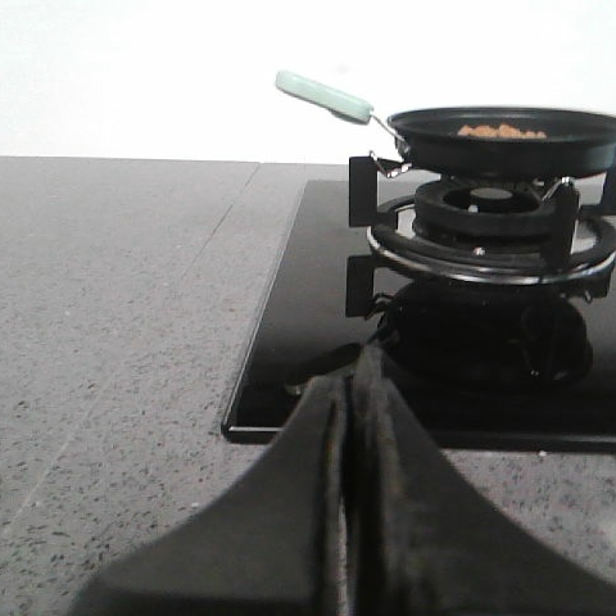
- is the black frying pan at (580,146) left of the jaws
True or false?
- false
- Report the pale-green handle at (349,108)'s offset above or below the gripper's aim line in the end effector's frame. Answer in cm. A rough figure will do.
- 4 centimeters up
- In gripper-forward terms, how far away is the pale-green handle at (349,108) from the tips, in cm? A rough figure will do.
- approximately 31 centimeters
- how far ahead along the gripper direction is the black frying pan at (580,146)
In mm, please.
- approximately 264 millimeters
